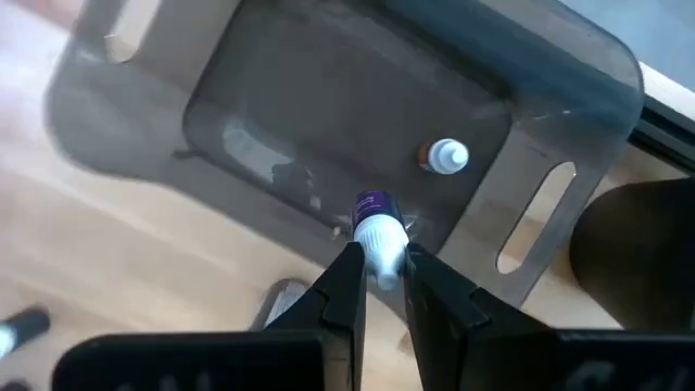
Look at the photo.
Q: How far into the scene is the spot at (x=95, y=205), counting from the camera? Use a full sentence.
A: As far as I can tell, the spot at (x=95, y=205) is 8.3 inches from the camera.
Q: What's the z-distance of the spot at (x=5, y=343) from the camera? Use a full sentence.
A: From where the picture was taken, the spot at (x=5, y=343) is about 7.5 inches away.
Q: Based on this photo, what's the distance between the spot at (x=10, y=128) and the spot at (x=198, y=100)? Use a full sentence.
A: Between the spot at (x=10, y=128) and the spot at (x=198, y=100), the distance is 4.4 inches.
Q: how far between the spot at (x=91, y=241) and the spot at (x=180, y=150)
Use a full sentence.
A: The straight-line distance between the spot at (x=91, y=241) and the spot at (x=180, y=150) is 3.2 inches.
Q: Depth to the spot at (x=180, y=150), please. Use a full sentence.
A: The picture puts the spot at (x=180, y=150) at a depth of 8.2 inches.
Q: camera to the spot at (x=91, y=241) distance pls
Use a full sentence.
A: In this image, the depth of the spot at (x=91, y=241) is roughly 8.4 inches.
